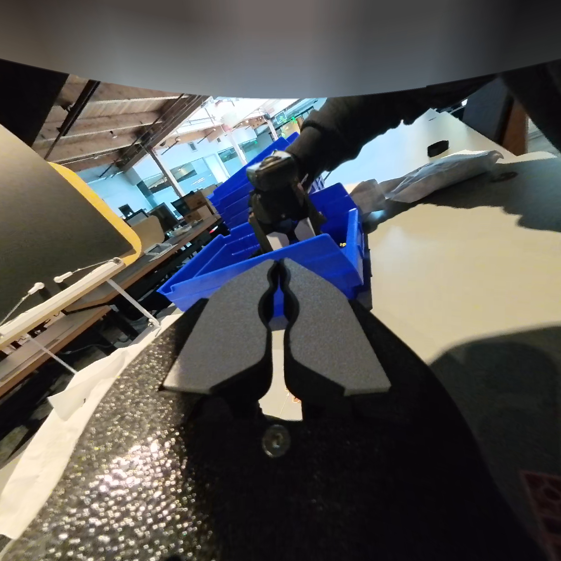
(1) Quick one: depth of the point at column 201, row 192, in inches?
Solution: Approximately 102.3 in.
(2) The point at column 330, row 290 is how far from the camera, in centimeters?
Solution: Approximately 10.0 cm.
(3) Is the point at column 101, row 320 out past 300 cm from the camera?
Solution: No.
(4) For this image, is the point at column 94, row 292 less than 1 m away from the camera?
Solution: No.
